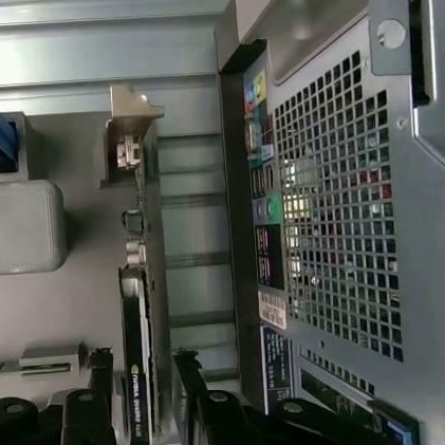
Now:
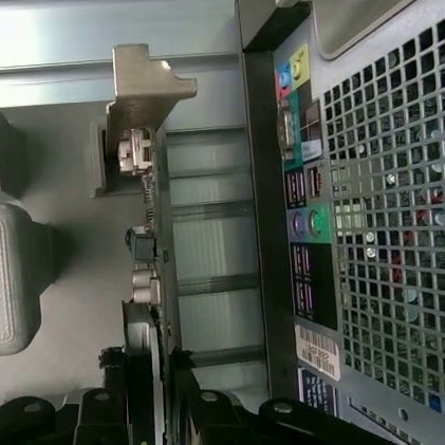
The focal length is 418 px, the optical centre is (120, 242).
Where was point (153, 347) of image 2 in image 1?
[140, 294]
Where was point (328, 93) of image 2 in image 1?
[277, 109]
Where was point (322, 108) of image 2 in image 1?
[274, 120]
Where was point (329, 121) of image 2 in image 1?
[278, 130]
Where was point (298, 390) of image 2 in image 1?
[260, 344]
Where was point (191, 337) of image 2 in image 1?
[176, 302]
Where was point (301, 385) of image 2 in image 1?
[263, 340]
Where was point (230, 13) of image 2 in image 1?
[210, 41]
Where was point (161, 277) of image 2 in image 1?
[146, 243]
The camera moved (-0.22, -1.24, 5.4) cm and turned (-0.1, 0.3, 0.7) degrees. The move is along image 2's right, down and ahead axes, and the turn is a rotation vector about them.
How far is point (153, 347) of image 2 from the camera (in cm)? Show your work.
Match in image 1: (140, 294)
Lens distortion: small
With the camera's turn undone = (140, 294) rotated by (0.1, -0.3, -0.7) degrees = (138, 293)
Shift in y = 293 − 347 = -54 px
Pixels from centre = 293 − 242 = 51 px
Depth = (focal length × move down − pixels from centre × move ahead) / shift = (418 × (-1.24) − 51 × 5.4) / (-54) = (-518.32 − 275.4) / (-54) = -793.72 / (-54) = 14.7 cm
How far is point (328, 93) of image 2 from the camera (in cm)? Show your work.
Match in image 1: (277, 109)
Lens distortion: small
With the camera's turn undone = (277, 109) rotated by (0.1, -0.3, -0.7) degrees = (273, 107)
Shift in x = 273 − 328 = -55 px
Pixels from centre = 273 − 120 = 153 px
Depth = (focal length × move right − pixels from centre × move ahead) / shift = (418 × (-0.22) − 153 × 5.4) / (-55) = (-91.96 − 826.2) / (-55) = -918.16 / (-55) = 16.7 cm
